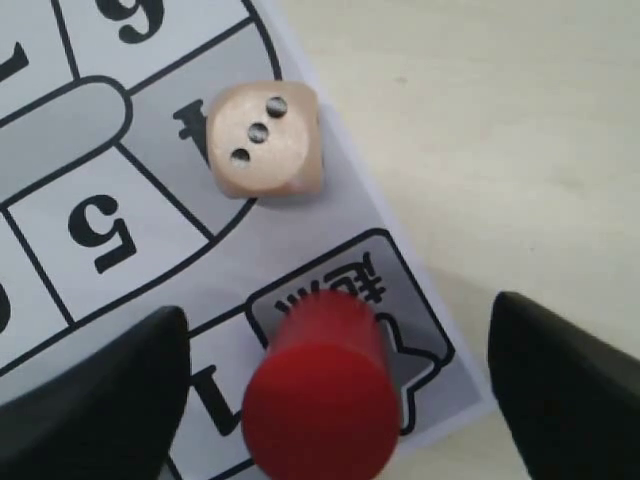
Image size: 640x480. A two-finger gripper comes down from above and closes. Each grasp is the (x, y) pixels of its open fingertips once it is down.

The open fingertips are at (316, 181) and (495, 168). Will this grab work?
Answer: No

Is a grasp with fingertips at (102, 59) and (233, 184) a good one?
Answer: No

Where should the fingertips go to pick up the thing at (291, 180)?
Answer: [[187, 154], [361, 142]]

